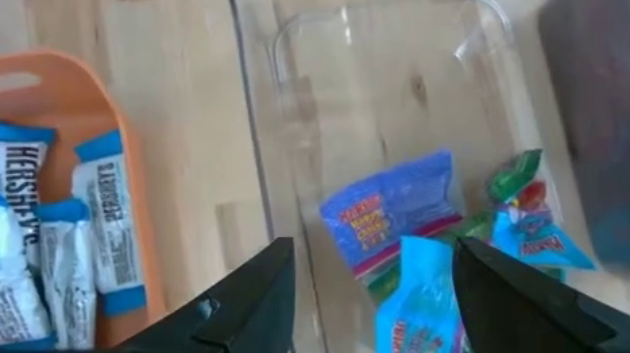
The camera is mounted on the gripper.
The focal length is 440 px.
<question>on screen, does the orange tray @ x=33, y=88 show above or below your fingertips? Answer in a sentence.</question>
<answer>In the picture, the orange tray @ x=33, y=88 is above the fingertips.</answer>
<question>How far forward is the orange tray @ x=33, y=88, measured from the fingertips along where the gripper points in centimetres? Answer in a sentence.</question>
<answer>Looking down the gripper's axis, the fingertips are behind the orange tray @ x=33, y=88 by 11.6 cm.</answer>
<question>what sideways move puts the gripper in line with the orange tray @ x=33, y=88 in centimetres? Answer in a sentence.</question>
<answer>The horizontal offset in the image from the tool tip to the orange tray @ x=33, y=88 is 16.1 cm left.</answer>
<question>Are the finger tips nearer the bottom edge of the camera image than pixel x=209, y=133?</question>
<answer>Yes.</answer>
